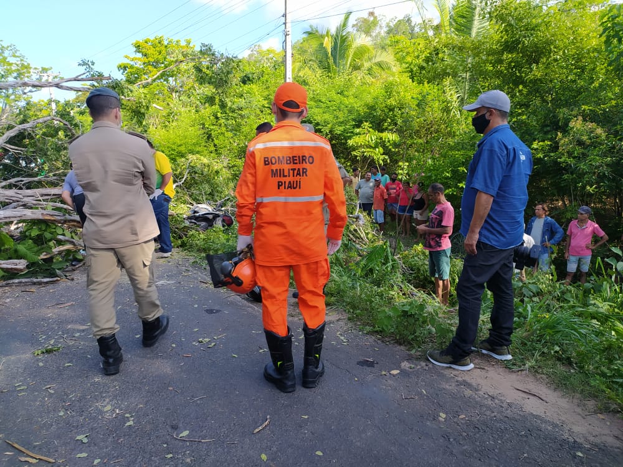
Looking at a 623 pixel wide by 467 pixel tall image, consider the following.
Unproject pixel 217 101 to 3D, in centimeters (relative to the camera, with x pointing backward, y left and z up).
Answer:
(-1594, 368, 516)

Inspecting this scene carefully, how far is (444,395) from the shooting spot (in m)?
3.03

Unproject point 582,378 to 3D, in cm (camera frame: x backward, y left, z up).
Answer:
(-312, -207, -111)

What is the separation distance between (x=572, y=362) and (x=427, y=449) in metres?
1.73

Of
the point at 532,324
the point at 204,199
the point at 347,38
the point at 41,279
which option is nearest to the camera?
the point at 532,324

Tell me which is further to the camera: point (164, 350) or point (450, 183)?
point (450, 183)

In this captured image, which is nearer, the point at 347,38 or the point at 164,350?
the point at 164,350

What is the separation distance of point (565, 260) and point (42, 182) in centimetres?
1139

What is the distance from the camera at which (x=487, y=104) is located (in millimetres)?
3299

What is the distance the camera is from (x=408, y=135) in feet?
35.9

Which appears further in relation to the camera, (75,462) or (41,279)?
(41,279)

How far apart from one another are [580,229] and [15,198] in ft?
32.5

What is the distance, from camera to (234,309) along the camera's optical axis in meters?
4.75

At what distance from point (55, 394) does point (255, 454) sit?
167cm

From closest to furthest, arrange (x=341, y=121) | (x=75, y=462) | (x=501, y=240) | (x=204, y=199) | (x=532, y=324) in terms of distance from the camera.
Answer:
1. (x=75, y=462)
2. (x=501, y=240)
3. (x=532, y=324)
4. (x=204, y=199)
5. (x=341, y=121)

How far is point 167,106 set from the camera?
56.9 feet

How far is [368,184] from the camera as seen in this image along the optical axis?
42.4 ft

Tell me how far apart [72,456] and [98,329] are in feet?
3.34

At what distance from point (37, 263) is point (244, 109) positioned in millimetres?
10829

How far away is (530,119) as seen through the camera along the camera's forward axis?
10008 mm

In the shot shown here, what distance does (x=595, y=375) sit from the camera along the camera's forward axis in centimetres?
310

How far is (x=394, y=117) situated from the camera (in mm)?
14266

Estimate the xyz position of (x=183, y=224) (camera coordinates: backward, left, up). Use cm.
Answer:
(-835, 262, 18)
